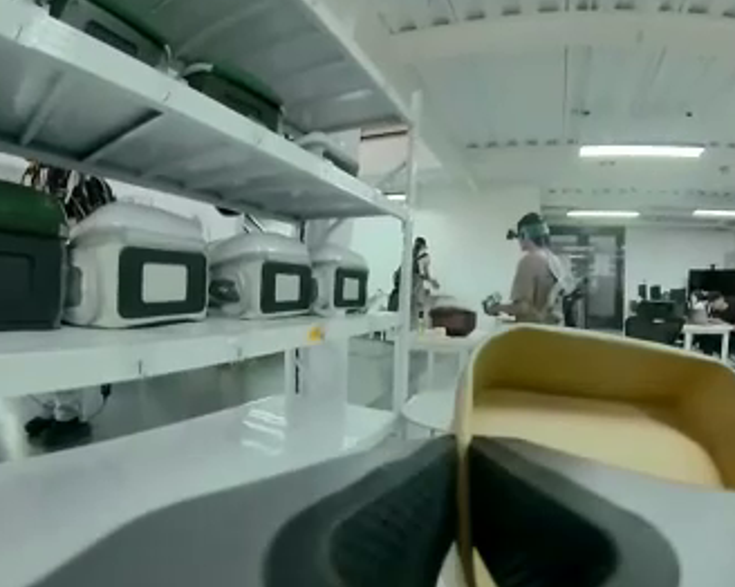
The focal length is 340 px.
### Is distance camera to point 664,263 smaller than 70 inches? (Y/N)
N

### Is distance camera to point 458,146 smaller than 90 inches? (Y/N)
N

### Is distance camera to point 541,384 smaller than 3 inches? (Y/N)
N

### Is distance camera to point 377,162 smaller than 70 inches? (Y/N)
N

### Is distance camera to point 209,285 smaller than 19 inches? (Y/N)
N

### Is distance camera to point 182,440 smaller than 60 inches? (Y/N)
Y

